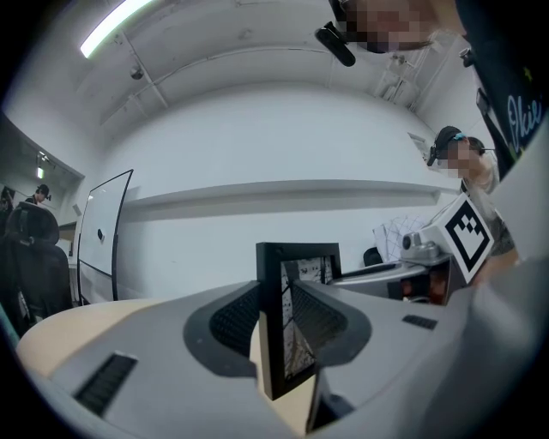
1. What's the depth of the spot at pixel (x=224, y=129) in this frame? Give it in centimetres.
Looks like 95.0 centimetres.
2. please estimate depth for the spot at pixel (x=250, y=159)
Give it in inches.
Depth: 33.1 inches.
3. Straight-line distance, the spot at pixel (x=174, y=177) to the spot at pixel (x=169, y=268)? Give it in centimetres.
Estimated: 71.8 centimetres.
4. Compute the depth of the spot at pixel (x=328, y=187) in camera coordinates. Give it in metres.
The spot at pixel (x=328, y=187) sits about 0.860 metres away.
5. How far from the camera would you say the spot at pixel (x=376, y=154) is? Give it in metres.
Depth: 0.836 metres.
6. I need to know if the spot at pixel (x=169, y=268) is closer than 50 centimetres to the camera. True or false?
false
